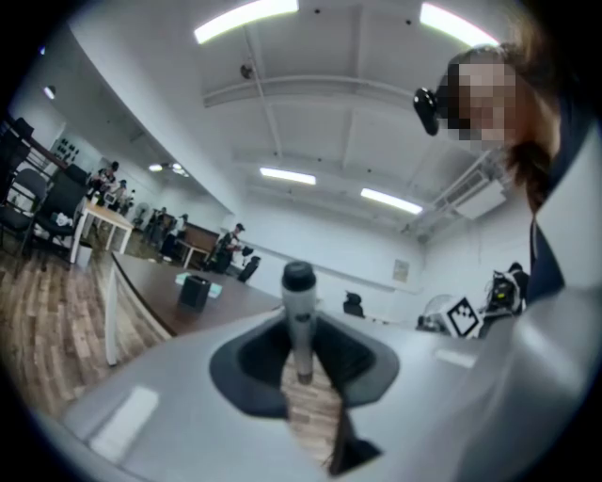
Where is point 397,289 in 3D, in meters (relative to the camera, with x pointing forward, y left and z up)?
(3.270, -2.536, -1.304)

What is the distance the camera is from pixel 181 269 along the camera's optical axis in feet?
2.89

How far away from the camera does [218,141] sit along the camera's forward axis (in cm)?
272.3

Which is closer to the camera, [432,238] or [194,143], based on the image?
[194,143]

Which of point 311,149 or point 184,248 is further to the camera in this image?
point 184,248

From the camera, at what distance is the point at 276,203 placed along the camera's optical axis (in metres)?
4.39

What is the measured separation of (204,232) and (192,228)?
66.7 cm

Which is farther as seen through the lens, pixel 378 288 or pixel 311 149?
pixel 378 288

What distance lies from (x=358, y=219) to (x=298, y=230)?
1.77 m

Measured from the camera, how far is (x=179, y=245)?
13.532 feet

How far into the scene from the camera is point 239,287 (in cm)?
118.5

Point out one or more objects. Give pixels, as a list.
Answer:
- marker (299, 315)

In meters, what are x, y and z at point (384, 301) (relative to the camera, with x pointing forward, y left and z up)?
(3.267, -2.153, -1.607)

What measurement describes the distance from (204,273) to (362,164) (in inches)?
127.21

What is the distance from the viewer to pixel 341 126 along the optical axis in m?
2.02

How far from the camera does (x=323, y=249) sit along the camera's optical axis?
3.83 m

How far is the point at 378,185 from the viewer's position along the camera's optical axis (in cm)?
267.6

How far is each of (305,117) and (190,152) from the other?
93.93 inches
